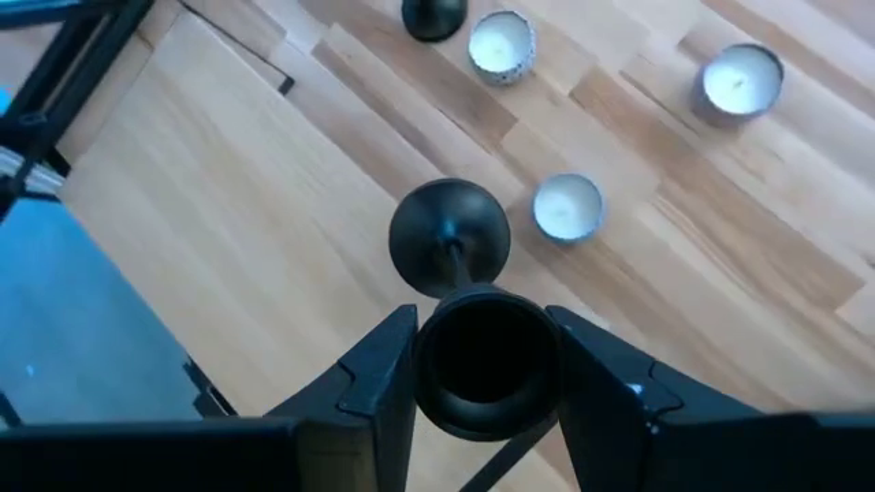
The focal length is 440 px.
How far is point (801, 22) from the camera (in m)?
0.372
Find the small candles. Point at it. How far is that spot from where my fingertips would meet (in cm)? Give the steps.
Where the fingertips would meet: pixel (489, 320), depth ≈ 10.9 cm
Small candles: pixel (568, 205), depth ≈ 39.2 cm
Forward = object depth - fingertip depth = 39.2 - 10.9 = 28.3 cm
Right of the fingertips ≈ 9.7 cm
Down from the fingertips ≈ -5.4 cm
Straight-line distance = √(forward² + right² + down²) = √(28.3² + 9.7² + (-5.4)²) = 30.4 cm
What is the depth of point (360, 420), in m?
0.057
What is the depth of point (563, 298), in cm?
41.9
